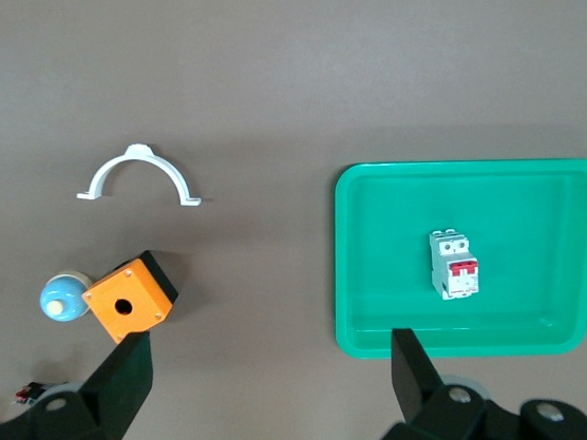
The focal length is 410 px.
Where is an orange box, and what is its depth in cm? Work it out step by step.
Pixel: (132, 298)
Opposite edges: (113, 271), (151, 326)
Size in pixels = sqrt((151 - 113)**2 + (326 - 271)**2) = 67 px
Real size ~ 8.1 cm
Distance from the camera = focal length * real size / size in pixels = 410 * 8.1 / 67 = 49.6 cm
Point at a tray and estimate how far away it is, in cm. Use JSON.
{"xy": [529, 215], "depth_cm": 53.0}
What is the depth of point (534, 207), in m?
0.527
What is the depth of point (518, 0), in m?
0.475
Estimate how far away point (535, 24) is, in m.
0.480
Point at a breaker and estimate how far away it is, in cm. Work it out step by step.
Pixel: (454, 265)
Opposite edges: (432, 265), (477, 262)
Size in pixels = sqrt((477 - 432)**2 + (265 - 262)**2) = 45 px
Real size ~ 5.7 cm
Distance from the camera = focal length * real size / size in pixels = 410 * 5.7 / 45 = 51.9 cm
